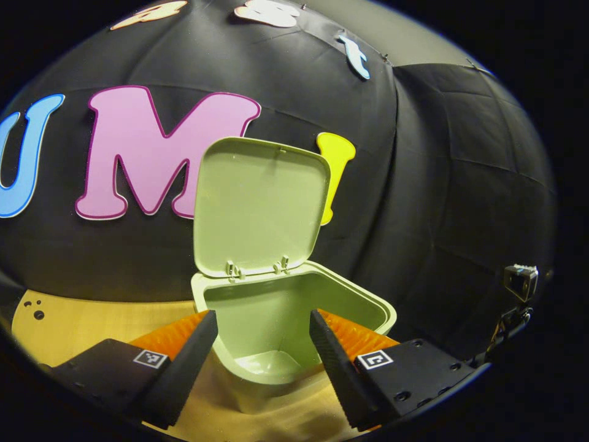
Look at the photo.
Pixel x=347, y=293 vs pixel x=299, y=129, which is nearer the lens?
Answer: pixel x=347, y=293
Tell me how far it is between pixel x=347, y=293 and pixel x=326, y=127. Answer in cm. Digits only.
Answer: 46.8
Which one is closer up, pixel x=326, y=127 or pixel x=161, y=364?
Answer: pixel x=161, y=364
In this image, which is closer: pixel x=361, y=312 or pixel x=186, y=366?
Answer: pixel x=186, y=366
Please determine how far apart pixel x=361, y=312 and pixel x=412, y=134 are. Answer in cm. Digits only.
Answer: 79.7
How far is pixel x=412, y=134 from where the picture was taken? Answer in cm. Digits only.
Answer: 64.0
